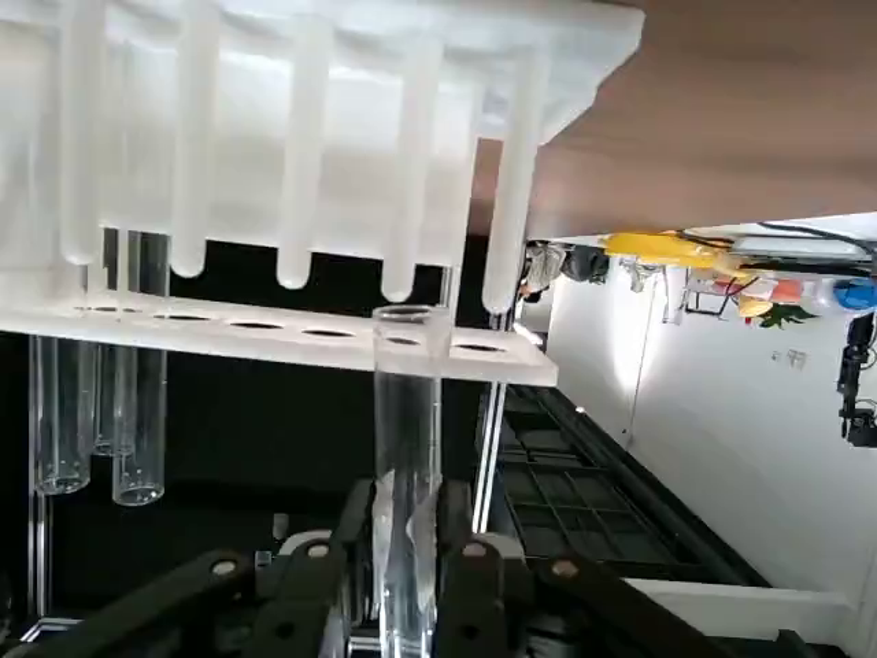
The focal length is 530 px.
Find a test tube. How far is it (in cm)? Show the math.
Position in the image: (413, 335)
Edges: (377, 481), (440, 481)
Apparent size = 440 - 377 = 63 px
Physical size ~ 1.7 cm
Depth = focal length * physical size / apparent size = 530 * 1.7 / 63 = 14.3 cm
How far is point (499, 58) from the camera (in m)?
0.135
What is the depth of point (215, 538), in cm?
144.7
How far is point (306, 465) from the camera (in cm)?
143.5
